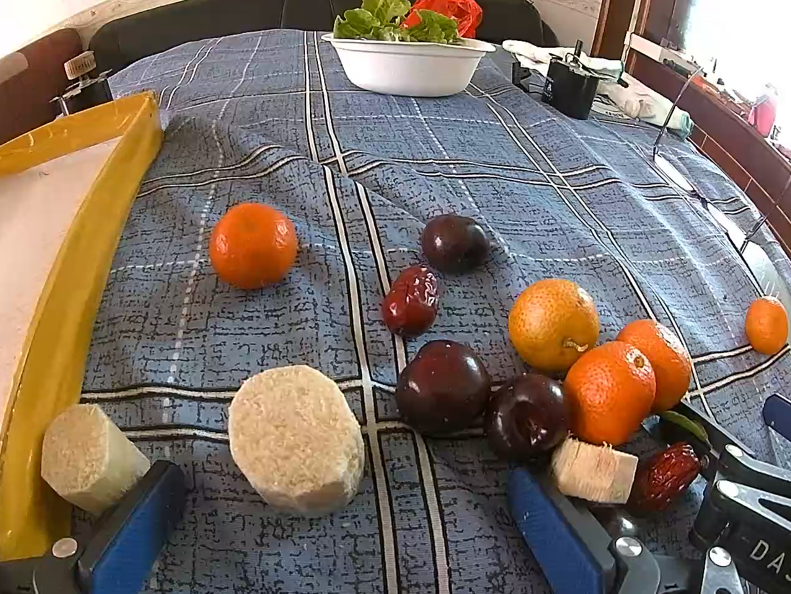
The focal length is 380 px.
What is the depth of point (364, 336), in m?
0.14
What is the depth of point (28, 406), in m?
0.09
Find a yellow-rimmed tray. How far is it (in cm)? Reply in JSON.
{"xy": [47, 227], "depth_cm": 18.3}
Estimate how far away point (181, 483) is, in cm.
10.4
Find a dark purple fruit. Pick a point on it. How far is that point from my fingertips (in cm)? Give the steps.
Where the fingertips would meet: at (346, 452), depth ≈ 13.1 cm
Dark purple fruit: at (443, 390), depth ≈ 10.7 cm
Ahead = object depth - fingertip depth = 10.7 - 13.1 = -2.4 cm
Right of the fingertips ≈ 2.8 cm
Down from the fingertips ≈ -2.4 cm
Total distance = sqrt(ahead^2 + right^2 + down^2) = sqrt((-2.4)^2 + 2.8^2 + (-2.4)^2) = 4.4 cm
